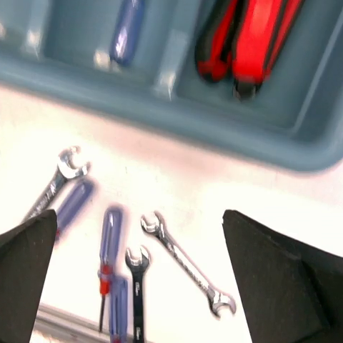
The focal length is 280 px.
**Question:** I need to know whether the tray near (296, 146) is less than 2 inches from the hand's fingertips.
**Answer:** No.

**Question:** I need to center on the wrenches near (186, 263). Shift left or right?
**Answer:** right

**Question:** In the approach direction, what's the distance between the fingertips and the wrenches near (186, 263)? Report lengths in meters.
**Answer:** 0.051

